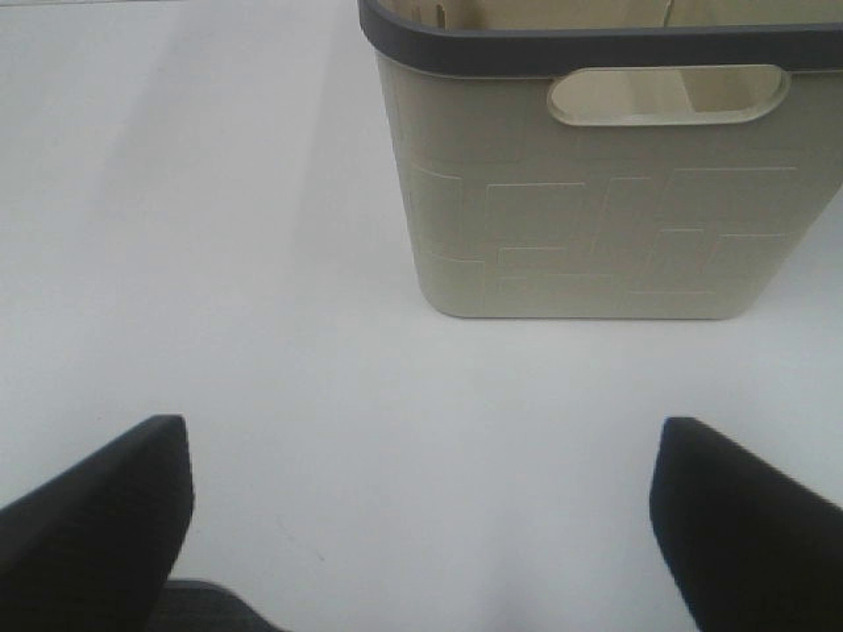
How much should the hand move in the plane perpendicular to the gripper's axis to point right at the beige basket at (593, 198), in cm? Use signs: + is right and down. [7.0, -1.5]
Would moving the gripper 23 centimeters in its pointing direction leave it still before the beige basket at (593, 198)? True or false? False.
